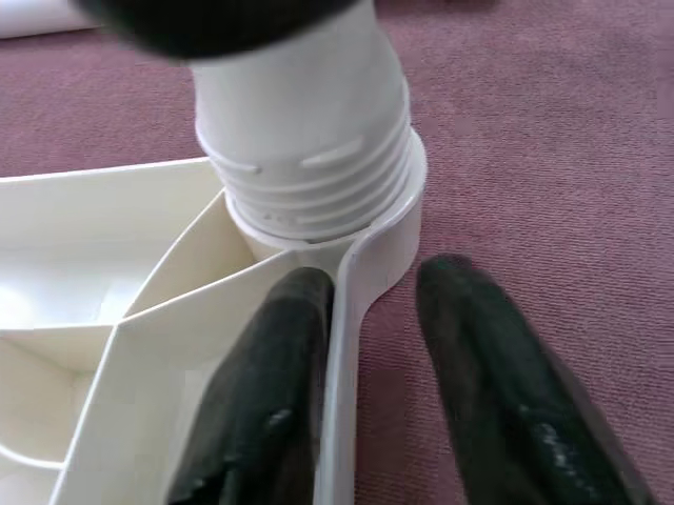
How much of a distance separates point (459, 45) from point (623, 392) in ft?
0.542

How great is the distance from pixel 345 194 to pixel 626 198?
104 millimetres

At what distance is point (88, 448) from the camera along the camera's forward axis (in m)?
0.103

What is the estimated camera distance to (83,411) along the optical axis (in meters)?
0.105

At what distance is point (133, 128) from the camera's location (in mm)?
213

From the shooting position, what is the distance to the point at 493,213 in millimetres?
146

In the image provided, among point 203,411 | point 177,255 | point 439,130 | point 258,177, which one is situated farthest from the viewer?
point 439,130

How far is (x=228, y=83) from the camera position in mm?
79

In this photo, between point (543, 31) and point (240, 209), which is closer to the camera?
point (240, 209)

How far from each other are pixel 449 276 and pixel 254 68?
54mm

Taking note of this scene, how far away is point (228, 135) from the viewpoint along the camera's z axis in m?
0.087

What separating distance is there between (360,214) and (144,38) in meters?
0.057

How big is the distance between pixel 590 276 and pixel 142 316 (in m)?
0.129

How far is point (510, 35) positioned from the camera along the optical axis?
0.199m

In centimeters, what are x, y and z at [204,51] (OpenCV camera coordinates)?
(-2.0, -2.9, 6.2)

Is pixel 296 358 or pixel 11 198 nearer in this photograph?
pixel 296 358

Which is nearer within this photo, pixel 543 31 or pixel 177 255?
pixel 177 255

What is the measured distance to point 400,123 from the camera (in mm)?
95

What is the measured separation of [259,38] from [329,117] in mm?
22

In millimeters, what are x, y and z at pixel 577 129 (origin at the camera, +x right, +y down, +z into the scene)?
(89, -46, 160)

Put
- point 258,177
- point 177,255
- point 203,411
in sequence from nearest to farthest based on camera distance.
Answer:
point 203,411
point 258,177
point 177,255

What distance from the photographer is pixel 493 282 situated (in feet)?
0.274

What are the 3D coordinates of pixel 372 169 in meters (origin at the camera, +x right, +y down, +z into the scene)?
(0.007, -0.018, 0.094)
